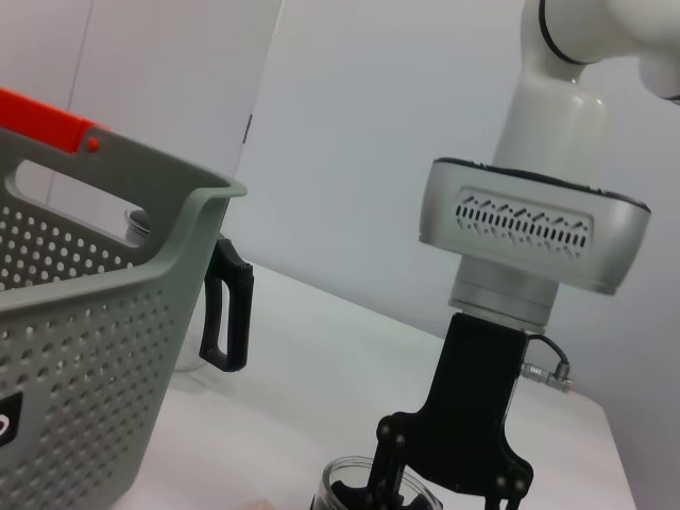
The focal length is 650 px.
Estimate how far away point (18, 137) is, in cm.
41.9
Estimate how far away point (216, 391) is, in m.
0.54
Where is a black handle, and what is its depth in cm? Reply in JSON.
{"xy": [227, 268], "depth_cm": 51.9}
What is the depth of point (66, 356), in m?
0.26
